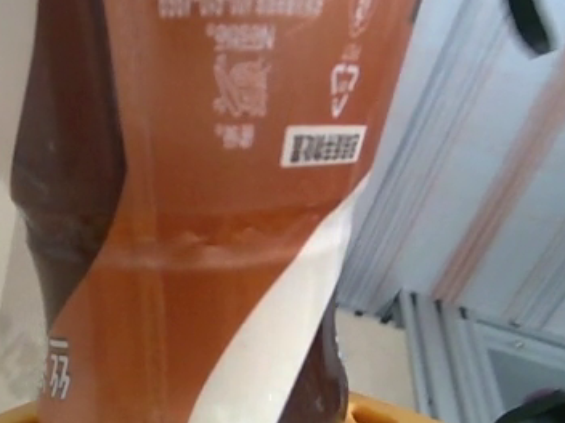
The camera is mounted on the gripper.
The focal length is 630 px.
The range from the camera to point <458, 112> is 65.3 centimeters.
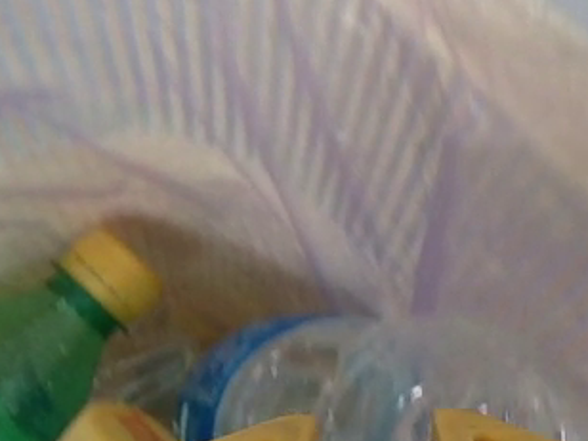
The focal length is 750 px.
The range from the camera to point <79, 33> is 16.0 centimeters.
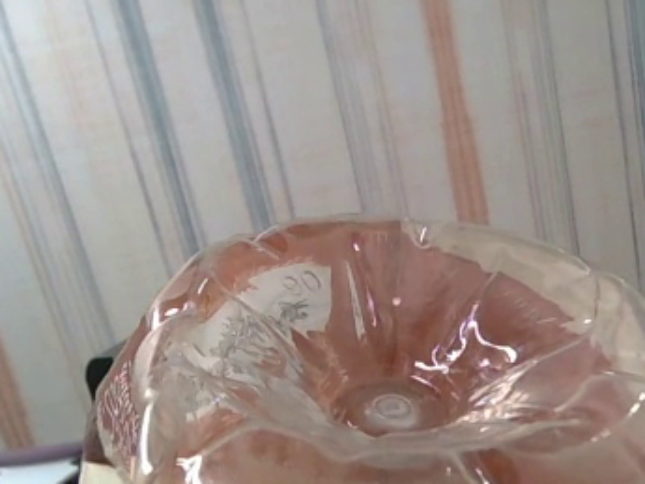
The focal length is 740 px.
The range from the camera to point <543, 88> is 80.5 centimeters.
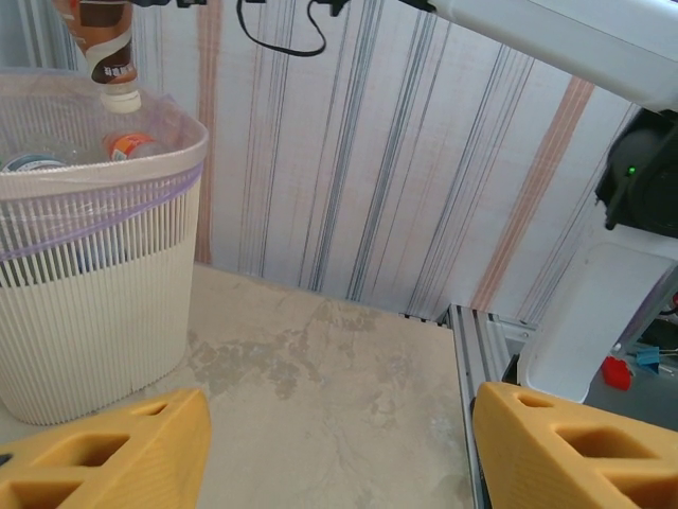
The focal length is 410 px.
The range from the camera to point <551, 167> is 61.4 centimeters.
